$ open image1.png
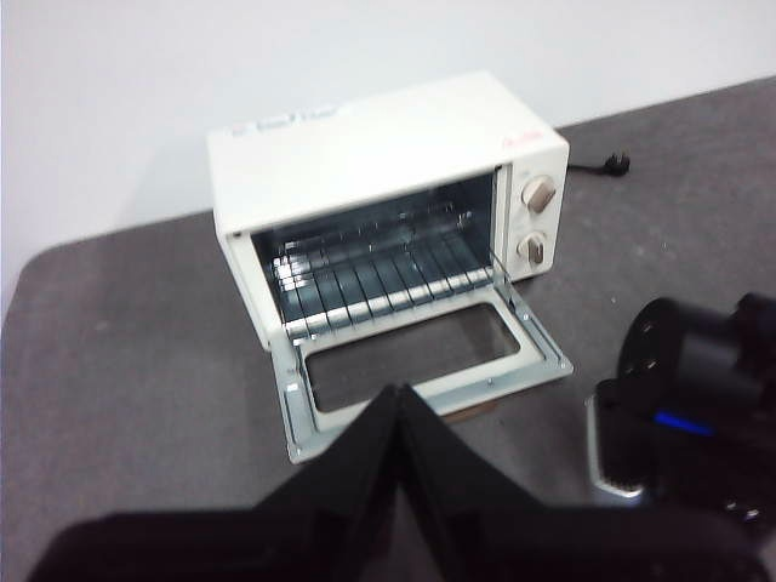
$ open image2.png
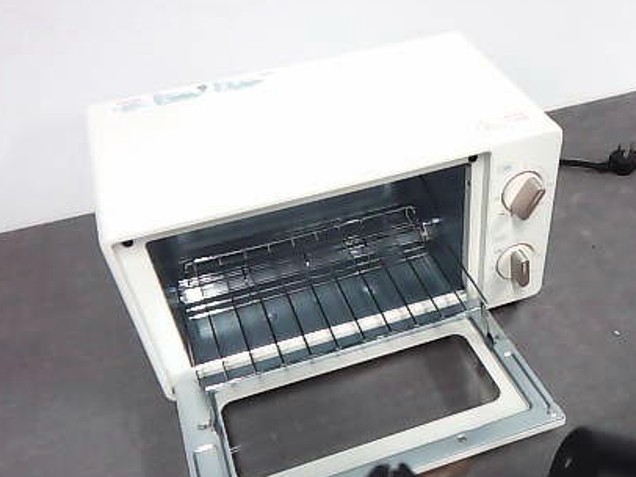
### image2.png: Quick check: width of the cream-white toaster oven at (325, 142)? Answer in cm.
35.7

